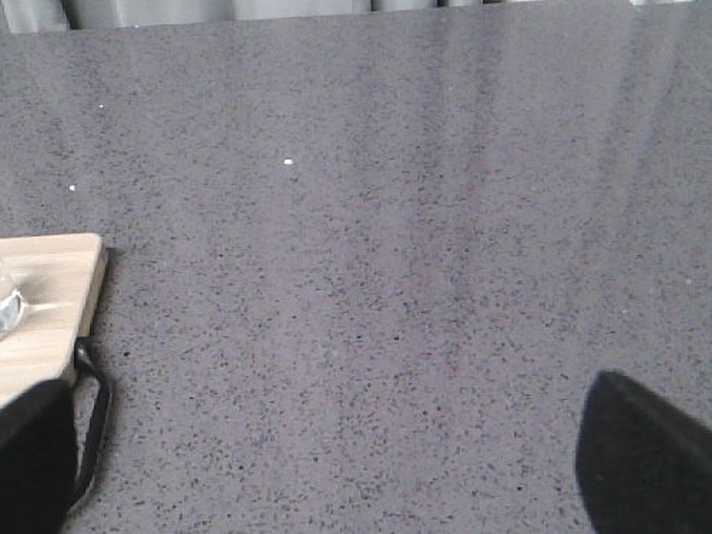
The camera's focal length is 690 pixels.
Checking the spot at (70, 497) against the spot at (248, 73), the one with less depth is the spot at (70, 497).
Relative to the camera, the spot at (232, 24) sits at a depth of 668 millimeters.
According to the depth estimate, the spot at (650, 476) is 100 millimeters from the camera.
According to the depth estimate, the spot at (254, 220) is 459 millimeters from the camera.
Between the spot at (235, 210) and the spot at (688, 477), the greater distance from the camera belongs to the spot at (235, 210).
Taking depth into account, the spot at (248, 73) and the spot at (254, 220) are 200 millimeters apart.
